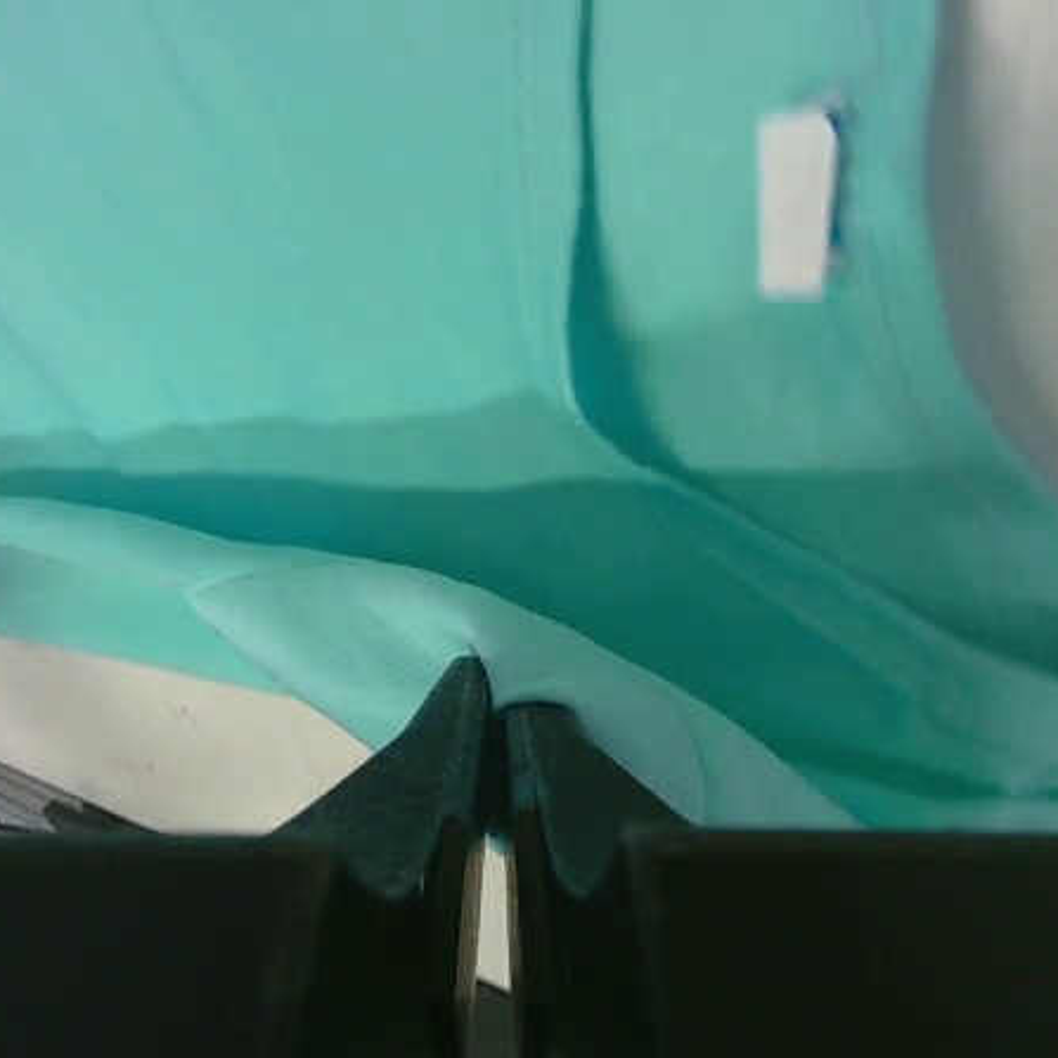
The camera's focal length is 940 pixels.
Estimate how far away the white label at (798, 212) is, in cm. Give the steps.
Actual span ≈ 2.9 cm
Endpoints: (798, 107), (798, 299)
Span in pixels = 299 - 107 = 192 px
Depth = focal length * actual span / span in pixels = 940 * 2.9 / 192 = 14.2 cm
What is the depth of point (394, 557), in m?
0.262
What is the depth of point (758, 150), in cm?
14.5
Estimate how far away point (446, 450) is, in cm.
22.7
